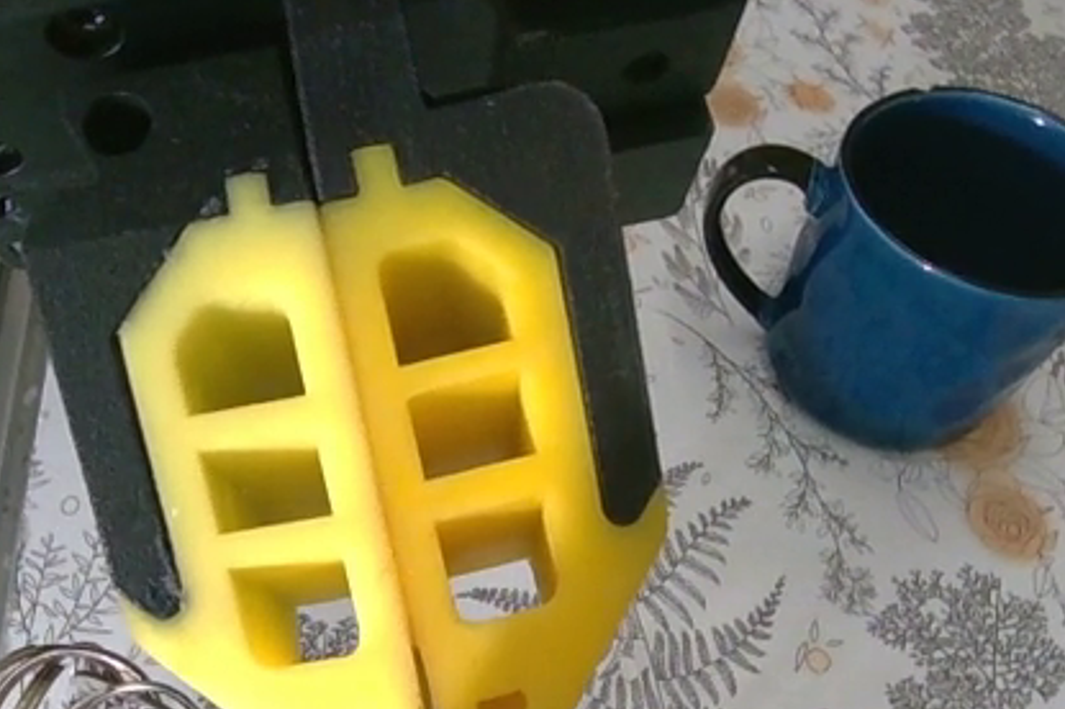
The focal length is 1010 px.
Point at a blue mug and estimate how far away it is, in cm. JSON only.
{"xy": [973, 222], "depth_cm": 33.6}
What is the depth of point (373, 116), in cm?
8.9
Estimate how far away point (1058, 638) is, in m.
0.308
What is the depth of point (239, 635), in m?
0.092
